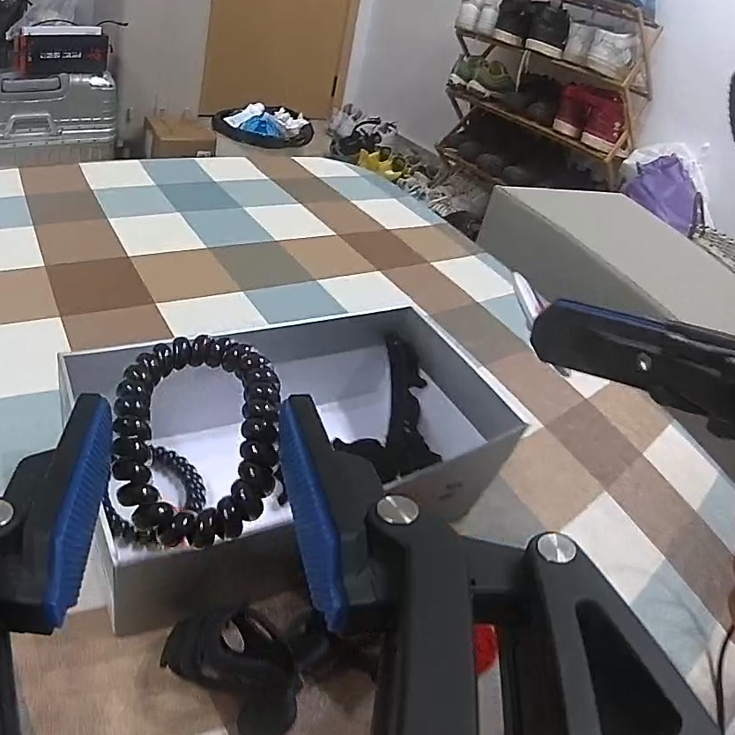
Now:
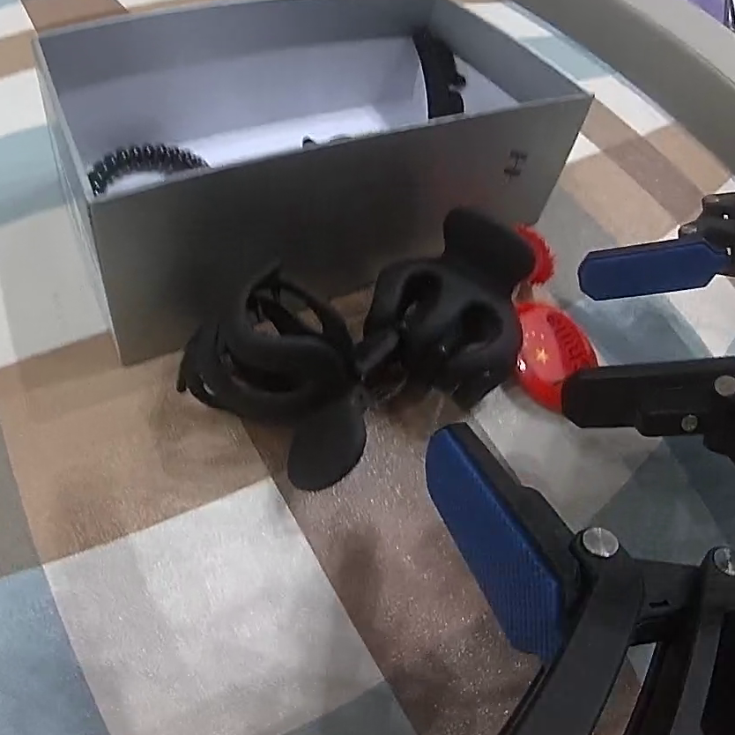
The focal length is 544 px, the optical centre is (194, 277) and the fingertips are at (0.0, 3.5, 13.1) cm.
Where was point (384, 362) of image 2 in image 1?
[318, 661]
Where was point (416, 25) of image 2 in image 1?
[388, 331]
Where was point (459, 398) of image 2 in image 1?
[374, 677]
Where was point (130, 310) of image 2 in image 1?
[129, 608]
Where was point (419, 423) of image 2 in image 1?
[340, 691]
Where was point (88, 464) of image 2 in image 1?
[86, 705]
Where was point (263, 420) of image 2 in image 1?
[221, 690]
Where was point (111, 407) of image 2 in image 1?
[105, 666]
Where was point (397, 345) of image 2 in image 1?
[328, 648]
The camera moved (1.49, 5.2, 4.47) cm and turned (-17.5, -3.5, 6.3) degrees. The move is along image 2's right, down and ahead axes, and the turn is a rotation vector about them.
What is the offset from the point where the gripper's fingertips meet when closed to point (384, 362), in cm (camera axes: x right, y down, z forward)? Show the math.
Match in image 1: (318, 661)
Lens distortion: too large to triangulate
Estimated depth ≈ 12.7 cm
Right of the camera ≈ 4.7 cm
Down from the camera ≈ 2.1 cm
Offset = (right, down, depth) − fingertips = (4.7, 2.1, 12.7) − (0.0, 3.5, 13.1) = (4.7, -1.4, -0.4) cm
Between the fingers? maybe
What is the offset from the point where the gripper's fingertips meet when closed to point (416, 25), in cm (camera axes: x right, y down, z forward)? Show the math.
Match in image 1: (388, 331)
Lens distortion: too large to triangulate
Estimated depth ≈ 21.7 cm
Right of the camera ≈ 10.3 cm
Down from the camera ≈ -11.7 cm
Offset = (right, down, depth) − fingertips = (10.3, -11.7, 21.7) − (0.0, 3.5, 13.1) = (10.3, -15.2, 8.6) cm
Between the fingers? no
